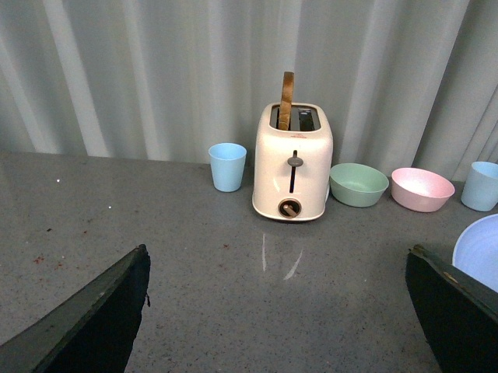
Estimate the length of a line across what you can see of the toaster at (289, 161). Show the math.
Real span ≈ 12.7 cm
Opposite edges: (254, 159), (330, 164)
Span in the image = sqrt((330 - 254)^2 + (164 - 159)^2) = 76 px
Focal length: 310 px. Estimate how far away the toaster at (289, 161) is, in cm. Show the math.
Distance from the camera = focal length * real span / span in the image = 310 * 12.7 / 76 = 51.8 cm
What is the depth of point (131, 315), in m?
0.09
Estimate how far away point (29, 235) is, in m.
0.53
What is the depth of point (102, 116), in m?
0.73
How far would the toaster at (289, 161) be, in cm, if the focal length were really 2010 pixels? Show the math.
Distance from the camera = focal length * real span / span in the image = 2010 * 12.7 / 76 = 335.9 cm
